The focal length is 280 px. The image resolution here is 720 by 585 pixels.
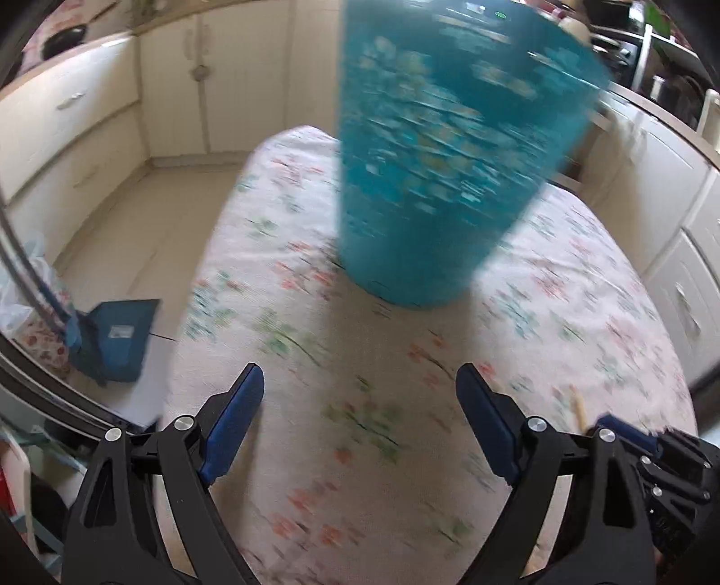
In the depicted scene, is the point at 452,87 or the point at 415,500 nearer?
the point at 452,87

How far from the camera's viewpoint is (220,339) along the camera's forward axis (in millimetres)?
131

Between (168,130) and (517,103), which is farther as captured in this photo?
(168,130)

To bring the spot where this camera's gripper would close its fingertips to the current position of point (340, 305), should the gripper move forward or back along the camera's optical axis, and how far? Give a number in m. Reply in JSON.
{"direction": "forward", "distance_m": 0.027}

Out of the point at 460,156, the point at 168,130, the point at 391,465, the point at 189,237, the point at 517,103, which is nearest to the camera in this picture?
the point at 517,103

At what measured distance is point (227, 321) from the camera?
0.14 metres

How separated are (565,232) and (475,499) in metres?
0.31

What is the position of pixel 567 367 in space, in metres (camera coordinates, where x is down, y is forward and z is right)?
(0.053, 0.149, 0.147)

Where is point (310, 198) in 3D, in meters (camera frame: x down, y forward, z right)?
(-0.077, 0.214, -0.039)

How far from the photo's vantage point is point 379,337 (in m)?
0.15

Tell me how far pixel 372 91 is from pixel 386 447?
147mm

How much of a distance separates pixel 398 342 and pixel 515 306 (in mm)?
97

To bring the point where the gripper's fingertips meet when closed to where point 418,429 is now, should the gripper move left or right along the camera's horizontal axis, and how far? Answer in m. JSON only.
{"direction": "right", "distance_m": 0.029}

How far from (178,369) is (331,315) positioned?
0.09 metres

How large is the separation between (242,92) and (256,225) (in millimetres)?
1000

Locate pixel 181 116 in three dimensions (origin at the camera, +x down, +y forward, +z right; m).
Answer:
(-0.755, 0.821, -0.759)

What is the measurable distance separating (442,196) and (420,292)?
6.4cm

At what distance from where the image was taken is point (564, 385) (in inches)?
5.50

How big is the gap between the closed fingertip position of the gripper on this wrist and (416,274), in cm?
5.4

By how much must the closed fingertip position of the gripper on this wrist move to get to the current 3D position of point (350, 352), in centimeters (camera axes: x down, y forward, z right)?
(-0.4, 1.0, -0.4)

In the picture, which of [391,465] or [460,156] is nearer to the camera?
[460,156]

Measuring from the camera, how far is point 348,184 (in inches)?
4.99

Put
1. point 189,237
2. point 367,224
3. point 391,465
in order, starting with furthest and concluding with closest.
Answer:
1. point 189,237
2. point 367,224
3. point 391,465

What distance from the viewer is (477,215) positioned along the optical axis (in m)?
0.10

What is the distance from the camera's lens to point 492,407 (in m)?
0.08

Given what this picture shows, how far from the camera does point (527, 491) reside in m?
0.04

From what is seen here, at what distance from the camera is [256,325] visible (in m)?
0.14
